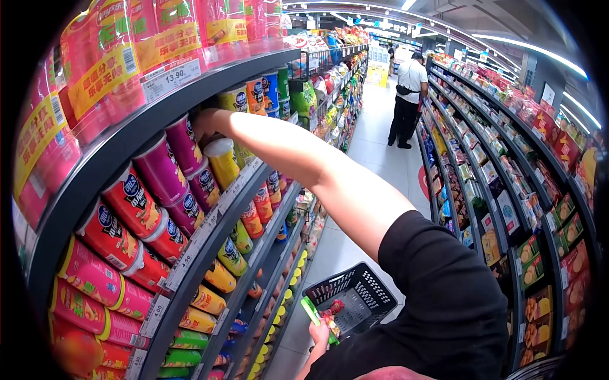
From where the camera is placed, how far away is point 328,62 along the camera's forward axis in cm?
85.0

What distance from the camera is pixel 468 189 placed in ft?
4.377

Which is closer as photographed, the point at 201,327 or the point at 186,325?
the point at 186,325

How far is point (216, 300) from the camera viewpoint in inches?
17.06

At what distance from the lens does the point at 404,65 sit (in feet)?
6.790

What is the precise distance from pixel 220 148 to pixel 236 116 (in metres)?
0.120

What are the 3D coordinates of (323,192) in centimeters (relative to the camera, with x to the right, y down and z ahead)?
(1.6, -0.5, 26.0)

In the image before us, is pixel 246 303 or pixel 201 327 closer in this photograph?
pixel 201 327

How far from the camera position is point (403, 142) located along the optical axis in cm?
292.5

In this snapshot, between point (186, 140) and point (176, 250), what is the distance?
0.648 feet

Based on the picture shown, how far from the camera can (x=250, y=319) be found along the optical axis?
0.686 metres

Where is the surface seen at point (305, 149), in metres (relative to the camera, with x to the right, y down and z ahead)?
(-0.009, -0.065, 0.262)

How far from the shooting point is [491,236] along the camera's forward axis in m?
0.935

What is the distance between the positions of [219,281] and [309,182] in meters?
0.400

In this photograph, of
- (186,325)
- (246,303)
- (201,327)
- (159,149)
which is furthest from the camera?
(246,303)

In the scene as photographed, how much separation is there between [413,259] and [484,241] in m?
1.459

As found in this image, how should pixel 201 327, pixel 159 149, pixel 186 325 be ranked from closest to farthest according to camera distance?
1. pixel 159 149
2. pixel 186 325
3. pixel 201 327

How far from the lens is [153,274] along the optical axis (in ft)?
0.732

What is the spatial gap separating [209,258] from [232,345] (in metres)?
0.549

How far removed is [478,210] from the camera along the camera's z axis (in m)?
1.246

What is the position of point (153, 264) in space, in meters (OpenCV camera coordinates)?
(-0.261, 0.113, 0.228)

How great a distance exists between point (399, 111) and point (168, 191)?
2.968 meters

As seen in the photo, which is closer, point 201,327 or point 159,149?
point 159,149
